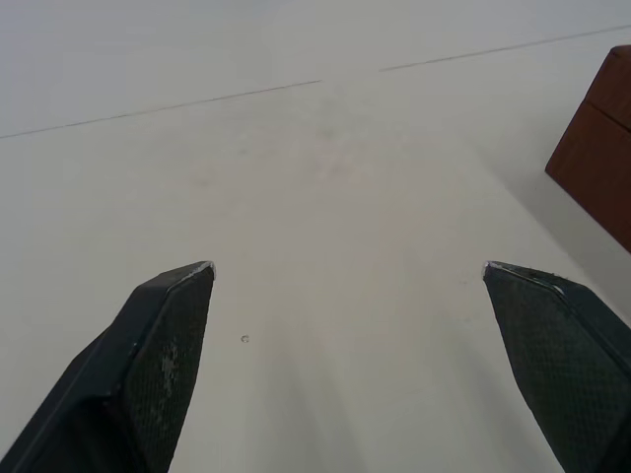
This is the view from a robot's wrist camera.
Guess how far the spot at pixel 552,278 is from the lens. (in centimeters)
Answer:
7.9 centimeters
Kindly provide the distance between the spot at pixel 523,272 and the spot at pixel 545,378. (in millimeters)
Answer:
23 millimeters
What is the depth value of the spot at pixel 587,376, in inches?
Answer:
2.5 inches
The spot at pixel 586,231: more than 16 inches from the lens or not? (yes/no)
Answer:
No
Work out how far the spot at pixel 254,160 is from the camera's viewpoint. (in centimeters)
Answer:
26.0 centimeters
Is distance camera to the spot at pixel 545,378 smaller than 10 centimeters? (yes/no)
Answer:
Yes
